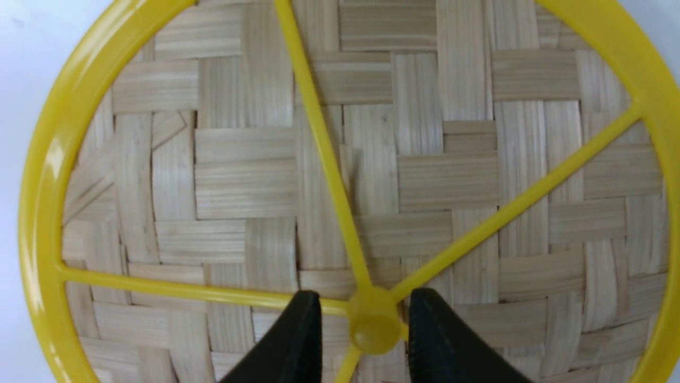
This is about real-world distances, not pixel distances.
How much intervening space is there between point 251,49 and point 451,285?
3.45 inches

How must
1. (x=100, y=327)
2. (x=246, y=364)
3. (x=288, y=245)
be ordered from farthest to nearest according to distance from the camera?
(x=100, y=327)
(x=288, y=245)
(x=246, y=364)

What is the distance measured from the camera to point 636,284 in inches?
6.01

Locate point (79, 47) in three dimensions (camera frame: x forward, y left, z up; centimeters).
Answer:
(14.1, 7.9, 4.5)

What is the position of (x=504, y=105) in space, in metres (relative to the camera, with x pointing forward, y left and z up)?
(0.137, -0.044, 0.027)

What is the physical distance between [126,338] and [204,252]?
0.043 meters

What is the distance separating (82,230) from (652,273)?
7.09 inches

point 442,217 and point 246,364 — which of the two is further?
point 442,217

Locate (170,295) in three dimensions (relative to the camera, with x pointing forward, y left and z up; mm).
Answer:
(145, 54, -29)

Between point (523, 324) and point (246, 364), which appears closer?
point (246, 364)

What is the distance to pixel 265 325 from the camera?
0.142m

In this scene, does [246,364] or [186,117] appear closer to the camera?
[246,364]

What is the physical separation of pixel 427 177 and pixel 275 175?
0.042m

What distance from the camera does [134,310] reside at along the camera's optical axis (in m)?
0.150

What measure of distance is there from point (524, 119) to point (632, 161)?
0.038m

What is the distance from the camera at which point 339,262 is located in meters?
0.135

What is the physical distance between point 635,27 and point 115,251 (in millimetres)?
168

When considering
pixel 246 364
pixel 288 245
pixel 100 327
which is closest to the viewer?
pixel 246 364

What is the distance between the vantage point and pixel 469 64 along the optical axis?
0.136 m

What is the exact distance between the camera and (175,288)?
0.144 m

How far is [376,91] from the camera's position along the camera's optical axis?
0.134m

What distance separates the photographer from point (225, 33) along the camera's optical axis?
135 mm

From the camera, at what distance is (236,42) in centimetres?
13.4
